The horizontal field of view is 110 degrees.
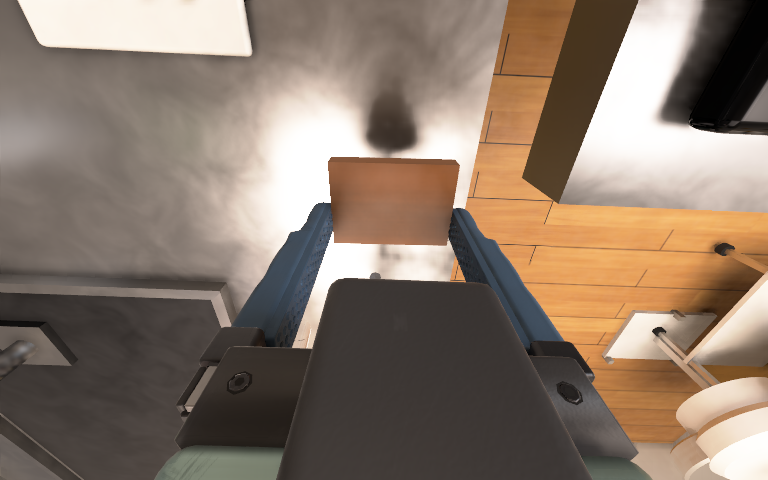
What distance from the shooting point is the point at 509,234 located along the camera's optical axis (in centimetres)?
133.4

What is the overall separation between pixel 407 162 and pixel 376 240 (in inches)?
1.97

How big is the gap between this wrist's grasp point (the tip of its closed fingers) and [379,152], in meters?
0.108

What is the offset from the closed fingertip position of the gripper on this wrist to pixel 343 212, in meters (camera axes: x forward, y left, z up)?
(-0.010, 0.028, 0.002)

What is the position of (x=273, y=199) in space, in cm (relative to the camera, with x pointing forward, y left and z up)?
(27.6, 11.2, 4.1)

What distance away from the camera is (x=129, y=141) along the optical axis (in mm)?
248

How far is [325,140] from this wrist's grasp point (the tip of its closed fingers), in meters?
0.124

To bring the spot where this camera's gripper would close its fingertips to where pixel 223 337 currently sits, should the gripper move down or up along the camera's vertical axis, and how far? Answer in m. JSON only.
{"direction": "down", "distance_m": 0.040}

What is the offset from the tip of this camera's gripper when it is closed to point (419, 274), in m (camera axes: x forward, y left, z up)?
(0.155, -0.038, -0.055)

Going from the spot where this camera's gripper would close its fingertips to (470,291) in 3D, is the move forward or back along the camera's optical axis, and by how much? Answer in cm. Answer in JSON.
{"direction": "back", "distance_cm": 11.9}

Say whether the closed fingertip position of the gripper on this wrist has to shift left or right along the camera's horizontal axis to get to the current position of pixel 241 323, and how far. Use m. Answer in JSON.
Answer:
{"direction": "left", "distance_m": 0.047}

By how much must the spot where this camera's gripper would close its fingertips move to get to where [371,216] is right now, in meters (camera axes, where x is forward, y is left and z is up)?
(-0.009, 0.012, 0.000)

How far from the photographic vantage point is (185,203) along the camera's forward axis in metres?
0.279

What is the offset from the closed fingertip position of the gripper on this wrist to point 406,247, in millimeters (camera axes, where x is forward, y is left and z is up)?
(136, -21, -22)

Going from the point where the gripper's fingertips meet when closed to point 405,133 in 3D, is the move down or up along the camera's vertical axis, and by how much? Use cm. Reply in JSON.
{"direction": "up", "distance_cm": 8.2}

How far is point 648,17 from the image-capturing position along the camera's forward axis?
0.608ft

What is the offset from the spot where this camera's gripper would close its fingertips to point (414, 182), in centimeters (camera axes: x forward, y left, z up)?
(-2.0, -1.2, 1.8)

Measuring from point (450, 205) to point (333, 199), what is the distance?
0.219ft

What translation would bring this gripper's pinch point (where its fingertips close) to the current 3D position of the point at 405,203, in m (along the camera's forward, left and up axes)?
(-0.013, -0.008, 0.007)

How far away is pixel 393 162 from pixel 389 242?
49mm
